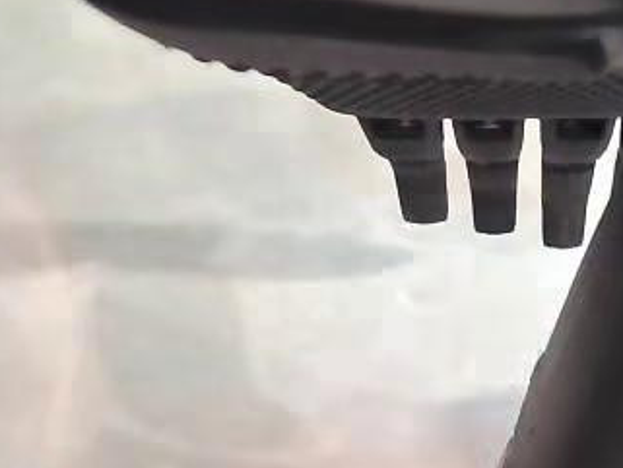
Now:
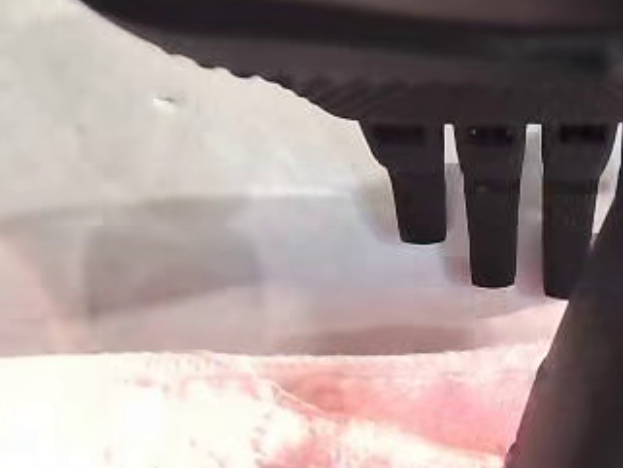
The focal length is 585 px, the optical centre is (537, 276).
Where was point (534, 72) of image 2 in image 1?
on the gripper
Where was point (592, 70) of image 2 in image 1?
on the gripper
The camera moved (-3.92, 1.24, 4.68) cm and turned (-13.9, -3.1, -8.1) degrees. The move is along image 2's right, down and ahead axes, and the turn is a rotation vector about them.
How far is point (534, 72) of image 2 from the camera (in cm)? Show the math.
In image 1: it moves with the camera, so can't triangulate
Depth by eye ≈ 6.4 cm
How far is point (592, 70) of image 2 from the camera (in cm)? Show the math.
In image 1: it moves with the camera, so can't triangulate
Depth by eye ≈ 6.4 cm
